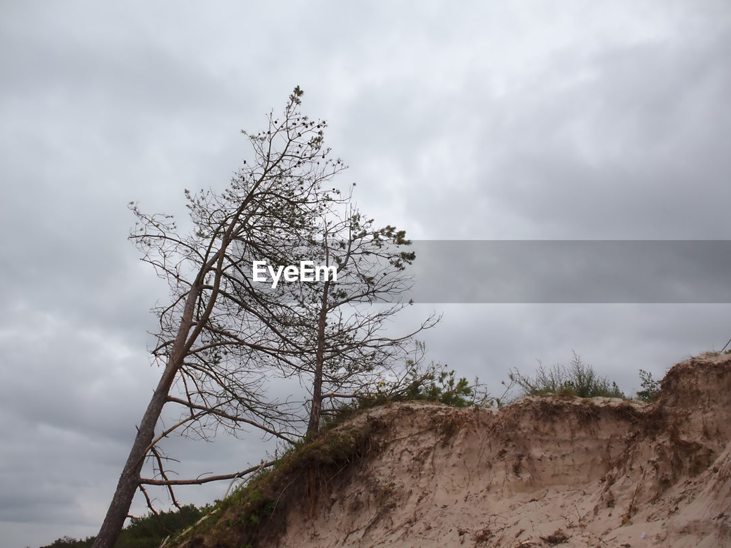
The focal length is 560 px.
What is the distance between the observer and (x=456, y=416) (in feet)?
34.0

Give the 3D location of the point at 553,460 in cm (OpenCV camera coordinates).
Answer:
(292, 290, 870)

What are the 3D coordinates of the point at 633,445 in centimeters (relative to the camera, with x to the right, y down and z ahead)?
(375, 240, 787)

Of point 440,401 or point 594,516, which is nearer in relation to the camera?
point 594,516

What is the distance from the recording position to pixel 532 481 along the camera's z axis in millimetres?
8711

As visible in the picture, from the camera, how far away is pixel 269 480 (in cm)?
1118

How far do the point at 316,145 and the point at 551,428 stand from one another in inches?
304

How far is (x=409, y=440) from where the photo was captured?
10695 millimetres

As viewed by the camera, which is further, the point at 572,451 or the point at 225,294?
the point at 225,294

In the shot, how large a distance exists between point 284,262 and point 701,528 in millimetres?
9238

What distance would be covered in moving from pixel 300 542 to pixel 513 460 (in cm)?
439

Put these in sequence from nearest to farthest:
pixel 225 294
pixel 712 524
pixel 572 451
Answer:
pixel 712 524 → pixel 572 451 → pixel 225 294

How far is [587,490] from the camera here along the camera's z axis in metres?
8.04

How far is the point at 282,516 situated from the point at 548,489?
5231mm

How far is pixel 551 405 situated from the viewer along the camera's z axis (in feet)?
29.8

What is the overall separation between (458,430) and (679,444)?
3764 millimetres

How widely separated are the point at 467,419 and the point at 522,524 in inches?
93.0

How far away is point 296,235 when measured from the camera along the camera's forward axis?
41.6 ft

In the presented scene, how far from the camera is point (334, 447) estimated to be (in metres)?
11.1

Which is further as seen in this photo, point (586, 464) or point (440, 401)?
point (440, 401)

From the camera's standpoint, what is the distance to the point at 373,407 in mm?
11985

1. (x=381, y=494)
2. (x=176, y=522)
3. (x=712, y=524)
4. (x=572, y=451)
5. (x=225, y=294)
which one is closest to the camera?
(x=712, y=524)

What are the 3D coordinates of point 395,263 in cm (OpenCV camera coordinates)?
(73, -26, 1348)
